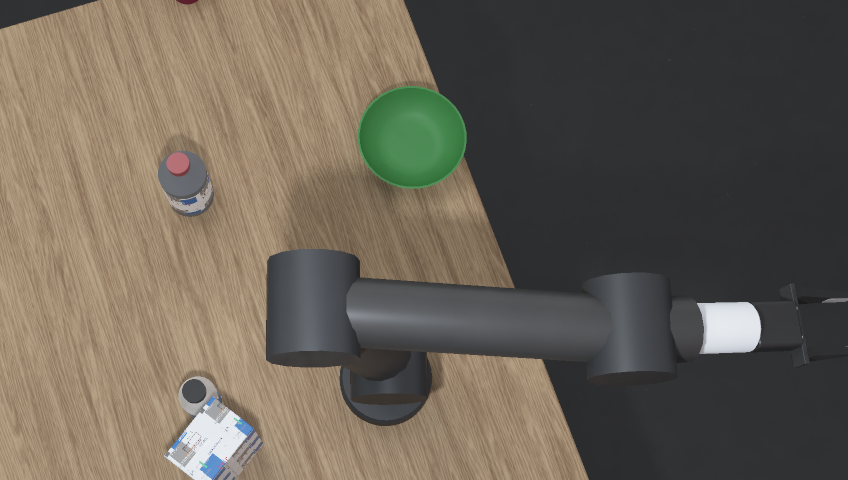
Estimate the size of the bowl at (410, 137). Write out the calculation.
Physical size ≈ 15.7 cm
Edge pixels: (358, 137), (466, 137)
Size in pixels = 466 - 358 = 108 px
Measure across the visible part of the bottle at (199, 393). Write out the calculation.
Physical size ≈ 4.8 cm
Edge pixels: (180, 404), (214, 386)
Size in pixels = √((214 - 180)² + (404 - 386)²) = 38 px
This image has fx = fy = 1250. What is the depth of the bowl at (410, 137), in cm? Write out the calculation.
Distance from the camera = focal length × physical size / size in pixels = 1250 × 15.7 / 108 = 181.7 cm
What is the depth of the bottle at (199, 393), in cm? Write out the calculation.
Distance from the camera = focal length × physical size / size in pixels = 1250 × 4.8 / 38 = 157.9 cm
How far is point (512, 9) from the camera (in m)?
2.915
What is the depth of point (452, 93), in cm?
285.0
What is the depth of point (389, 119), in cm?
185.6
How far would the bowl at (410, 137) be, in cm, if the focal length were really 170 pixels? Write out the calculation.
Distance from the camera = focal length × physical size / size in pixels = 170 × 15.7 / 108 = 24.7 cm
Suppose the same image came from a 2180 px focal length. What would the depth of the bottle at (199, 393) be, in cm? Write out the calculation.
Distance from the camera = focal length × physical size / size in pixels = 2180 × 4.8 / 38 = 275.4 cm
